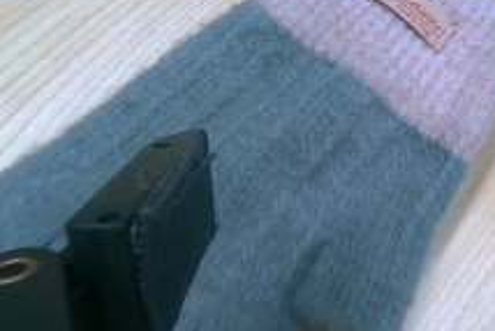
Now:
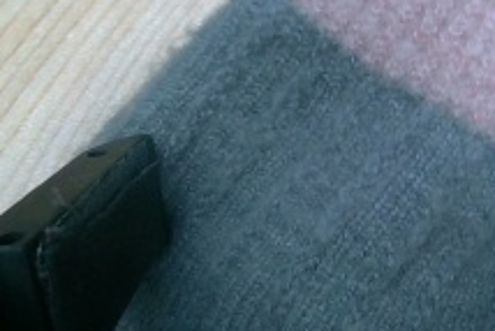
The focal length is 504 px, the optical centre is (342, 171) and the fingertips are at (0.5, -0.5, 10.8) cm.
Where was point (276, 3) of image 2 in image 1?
[257, 10]
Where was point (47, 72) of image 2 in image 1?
[92, 50]
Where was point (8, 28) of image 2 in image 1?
[67, 19]
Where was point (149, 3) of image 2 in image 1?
[168, 18]
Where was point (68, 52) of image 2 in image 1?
[108, 40]
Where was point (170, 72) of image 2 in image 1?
[186, 44]
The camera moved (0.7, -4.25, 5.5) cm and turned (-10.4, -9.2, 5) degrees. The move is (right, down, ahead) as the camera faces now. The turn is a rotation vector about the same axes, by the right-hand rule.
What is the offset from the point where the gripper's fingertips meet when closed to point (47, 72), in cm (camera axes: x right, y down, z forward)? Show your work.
Same point in image 1: (92, 50)
Lens distortion: small
Without the rotation = (92, 50) rotated by (10.4, 9.2, -5) degrees = (162, -21)
Parallax in x = 162 - 47 = 115 px
Pixels from centre = 162 - 342 = -180 px
Depth = (focal length × move right - pixels from centre × move ahead) / parallax = (504 × 0.7 - (-180) × 5.5) / 115 = (352.8 - (-990)) / 115 = 1342.8 / 115 = 11.7 cm
Right of the camera = (x - centre x) × depth / focal length = (47 - 342) × 11.7 / 504 = -6.8 cm
Down from the camera = (y - centre y) × depth / focal length = (72 - 171) × 11.7 / 504 = -2.3 cm
From the fingertips = (right, down, depth) - fingertips = (-6.8, -2.3, 11.7) - (0.5, -0.5, 10.8) = (-7.3, -1.8, 0.9) cm
Is that point where the fingertips would close? no
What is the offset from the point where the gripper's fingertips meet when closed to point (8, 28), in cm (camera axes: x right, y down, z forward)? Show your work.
Same point in image 1: (67, 19)
Lens distortion: small
Without the rotation = (67, 19) rotated by (10.4, 9.2, -5) degrees = (134, -50)
Parallax in x = 134 - 8 = 126 px
Pixels from centre = 134 - 342 = -208 px
Depth = (focal length × move right - pixels from centre × move ahead) / parallax = (504 × 0.7 - (-208) × 5.5) / 126 = (352.8 - (-1144)) / 126 = 1496.8 / 126 = 11.9 cm
Right of the camera = (x - centre x) × depth / focal length = (8 - 342) × 11.9 / 504 = -7.9 cm
Down from the camera = (y - centre y) × depth / focal length = (28 - 171) × 11.9 / 504 = -3.4 cm
From the fingertips = (right, down, depth) - fingertips = (-7.9, -3.4, 11.9) - (0.5, -0.5, 10.8) = (-8.4, -2.9, 1.1) cm
Is that point where the fingertips would close? no
